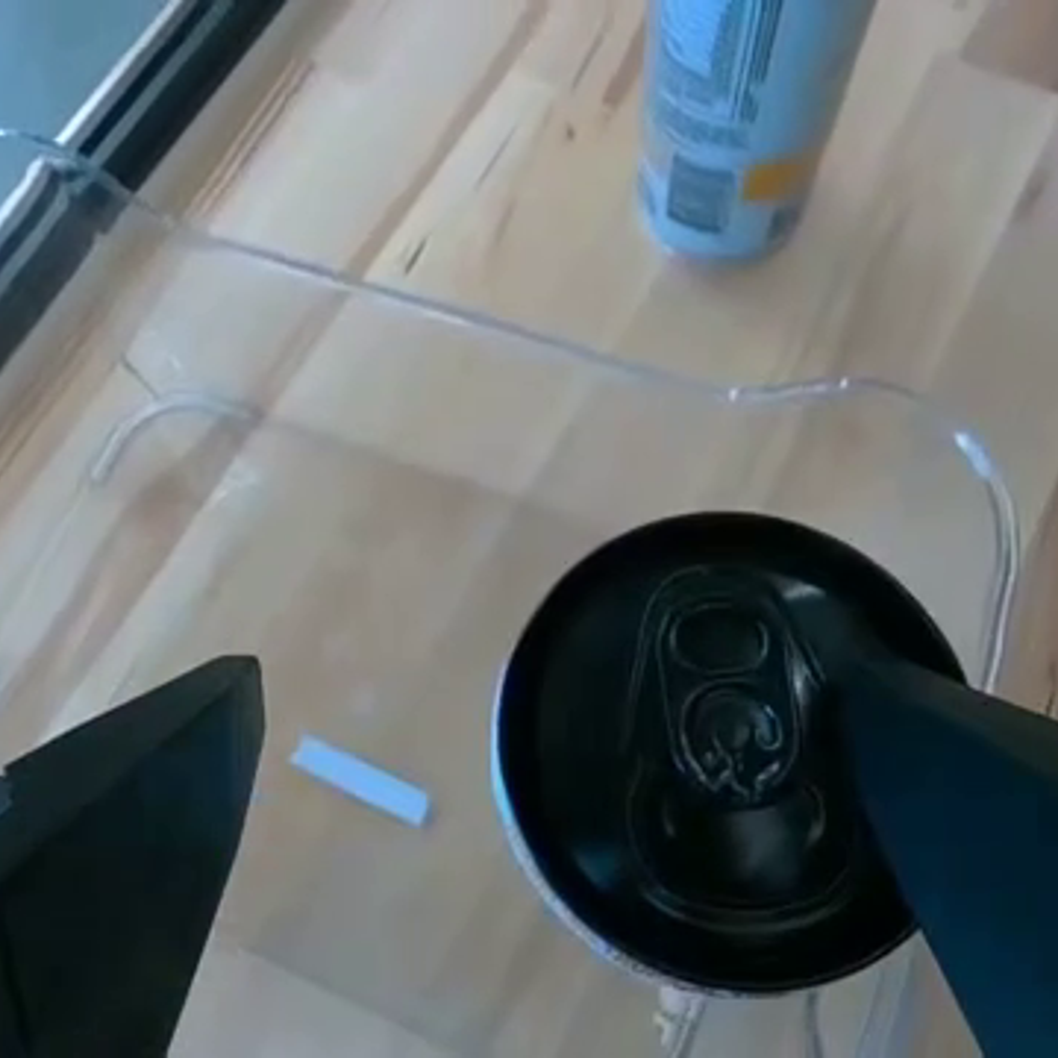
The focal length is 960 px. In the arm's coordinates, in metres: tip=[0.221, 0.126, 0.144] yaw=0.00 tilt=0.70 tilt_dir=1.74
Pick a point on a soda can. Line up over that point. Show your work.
Soda can: at (727, 747)
Where the gripper would land: (567, 703)
Gap right in the image ~ 0.017 m
Gap up in the image ~ -0.005 m
Image right, in the arm's axes = (cos(yaw), sin(yaw)) = (cos(0.00), sin(0.00)) = (1.000, 0.000)
Image up, in the arm's axes = (-sin(yaw), cos(yaw)) = (0.000, 1.000)
Move = gap right * image right + gap up * image up = 0.017 * (1.000, 0.000) + (-0.005) * (0.000, 1.000) = (0.017, -0.005) m
Target = tip + move = (0.221, 0.126) + (0.017, -0.005) = (0.238, 0.121) m
Distance to move = sqrt(0.017**2 + (-0.005)**2) = 0.018 m
Lined up before the move (within 0.02 m)? 0.018 < 0.02, so yes
